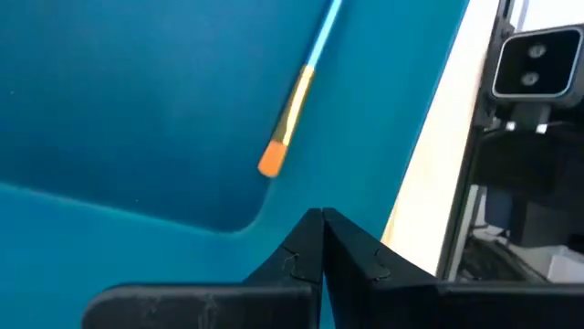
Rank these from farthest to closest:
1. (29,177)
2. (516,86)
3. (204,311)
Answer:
(516,86) → (29,177) → (204,311)

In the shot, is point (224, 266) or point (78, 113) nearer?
point (78, 113)

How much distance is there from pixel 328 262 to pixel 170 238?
0.072 m

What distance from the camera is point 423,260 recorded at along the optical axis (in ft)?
0.733

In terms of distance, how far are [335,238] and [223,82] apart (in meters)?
0.082

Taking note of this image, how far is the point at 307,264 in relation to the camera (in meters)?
0.065

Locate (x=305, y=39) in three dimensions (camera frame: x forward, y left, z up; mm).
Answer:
(141, -5, 61)

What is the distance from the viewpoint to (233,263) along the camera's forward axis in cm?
13.4

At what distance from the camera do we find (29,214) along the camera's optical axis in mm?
100

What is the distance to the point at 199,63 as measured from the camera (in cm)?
11.9

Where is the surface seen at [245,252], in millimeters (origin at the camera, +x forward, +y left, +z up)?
(138, 23, -40)

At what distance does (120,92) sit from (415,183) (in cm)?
18.0

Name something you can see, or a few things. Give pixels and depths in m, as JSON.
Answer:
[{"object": "brush", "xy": [289, 110], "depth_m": 0.142}]

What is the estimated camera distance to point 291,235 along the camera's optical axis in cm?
8.1

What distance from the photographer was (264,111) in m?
0.137

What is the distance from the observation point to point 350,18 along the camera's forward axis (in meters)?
0.146

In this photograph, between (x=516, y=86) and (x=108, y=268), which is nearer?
(x=108, y=268)
